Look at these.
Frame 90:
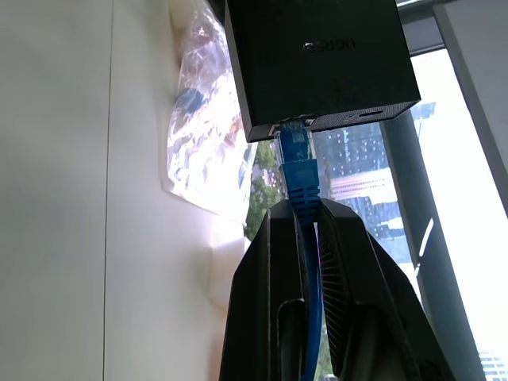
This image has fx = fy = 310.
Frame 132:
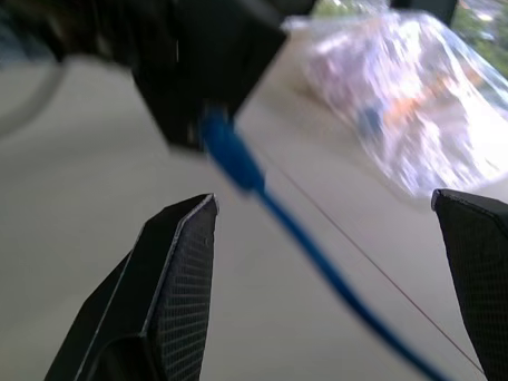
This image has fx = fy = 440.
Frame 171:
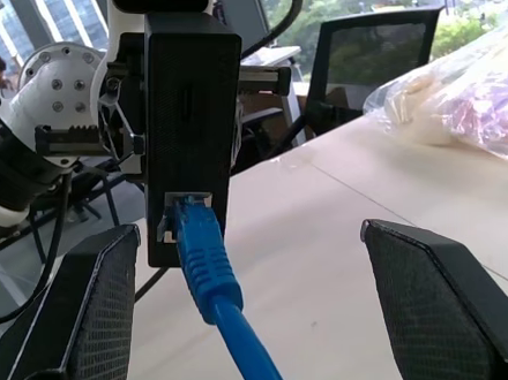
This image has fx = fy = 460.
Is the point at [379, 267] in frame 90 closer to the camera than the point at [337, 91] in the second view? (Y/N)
Y.

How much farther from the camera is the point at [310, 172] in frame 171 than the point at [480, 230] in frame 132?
22.1 inches.

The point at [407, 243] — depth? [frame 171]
~3.4 inches.

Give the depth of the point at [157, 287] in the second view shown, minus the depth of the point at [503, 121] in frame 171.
-15.9 inches.

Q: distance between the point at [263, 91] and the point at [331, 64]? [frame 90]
~0.8 inches.

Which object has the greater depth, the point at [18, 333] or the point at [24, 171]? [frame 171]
The point at [24, 171].

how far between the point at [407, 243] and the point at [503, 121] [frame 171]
~17.7 inches.

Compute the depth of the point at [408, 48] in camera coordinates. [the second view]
~22.3 inches.

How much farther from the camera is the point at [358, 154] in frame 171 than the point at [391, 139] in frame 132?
5.7 inches.

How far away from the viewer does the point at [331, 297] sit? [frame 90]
~2.8 inches.

